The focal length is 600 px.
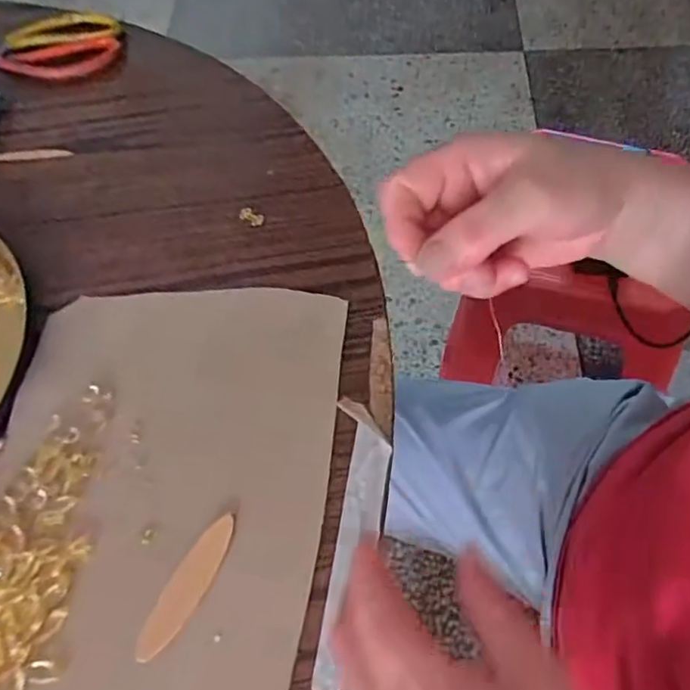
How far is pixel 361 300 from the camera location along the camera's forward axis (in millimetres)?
407

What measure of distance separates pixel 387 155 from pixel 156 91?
0.968 metres

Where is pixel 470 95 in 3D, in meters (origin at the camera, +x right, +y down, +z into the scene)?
(0.327, -0.643, 1.454)

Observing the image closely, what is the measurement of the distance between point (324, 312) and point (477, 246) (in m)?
0.176

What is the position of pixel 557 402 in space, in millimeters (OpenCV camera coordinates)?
(195, 51, 518)

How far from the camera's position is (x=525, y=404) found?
0.525 metres

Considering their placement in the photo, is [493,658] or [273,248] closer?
[493,658]

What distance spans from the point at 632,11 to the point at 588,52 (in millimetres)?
138

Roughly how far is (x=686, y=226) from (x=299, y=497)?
0.854ft

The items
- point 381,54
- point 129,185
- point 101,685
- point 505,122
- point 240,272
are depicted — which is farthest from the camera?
point 381,54

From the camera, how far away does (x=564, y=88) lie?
142.6 cm

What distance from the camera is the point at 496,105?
1450mm

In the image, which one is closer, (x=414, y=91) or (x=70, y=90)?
(x=70, y=90)

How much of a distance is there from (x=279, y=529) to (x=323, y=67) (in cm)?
141.0

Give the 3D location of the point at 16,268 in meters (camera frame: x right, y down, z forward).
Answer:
(-0.211, -0.055, 0.454)

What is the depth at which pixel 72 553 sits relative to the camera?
1.173 feet

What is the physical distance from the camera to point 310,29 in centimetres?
157.5

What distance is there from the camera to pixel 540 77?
57.44 inches

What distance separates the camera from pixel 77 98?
528mm

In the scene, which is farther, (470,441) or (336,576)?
(470,441)

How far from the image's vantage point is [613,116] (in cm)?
132.5

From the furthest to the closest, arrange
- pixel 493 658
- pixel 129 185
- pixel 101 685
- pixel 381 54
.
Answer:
1. pixel 381 54
2. pixel 129 185
3. pixel 101 685
4. pixel 493 658
